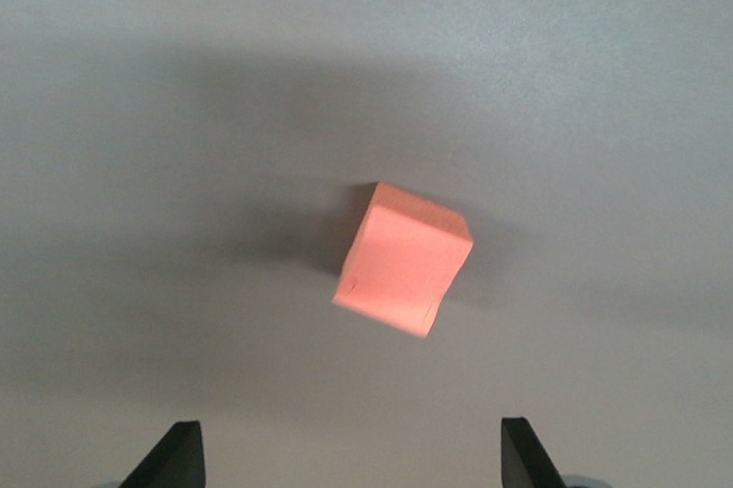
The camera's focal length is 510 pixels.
Width across the orange block, please. Report lengths in millimetres.
62 mm.
